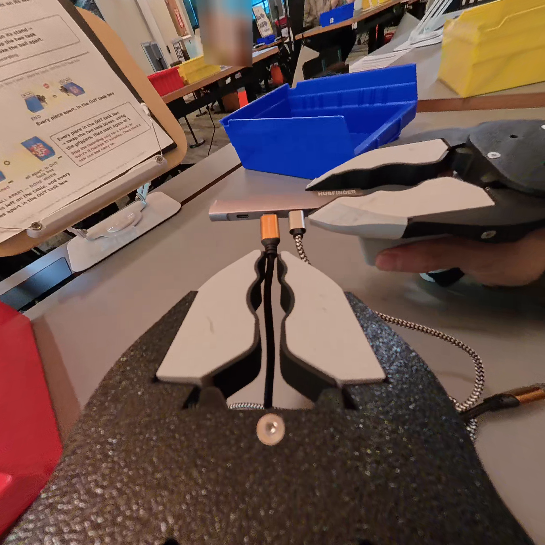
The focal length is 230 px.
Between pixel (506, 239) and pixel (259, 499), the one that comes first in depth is pixel (259, 499).
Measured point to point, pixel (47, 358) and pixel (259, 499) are 37.3 centimetres apart.
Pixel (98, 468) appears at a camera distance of 4.5 centimetres.
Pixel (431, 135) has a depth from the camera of 15.7 centimetres.
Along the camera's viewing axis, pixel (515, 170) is 11.8 centimetres out.
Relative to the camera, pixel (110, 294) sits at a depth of 33.8 centimetres.
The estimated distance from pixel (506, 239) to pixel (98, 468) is 17.7 centimetres.
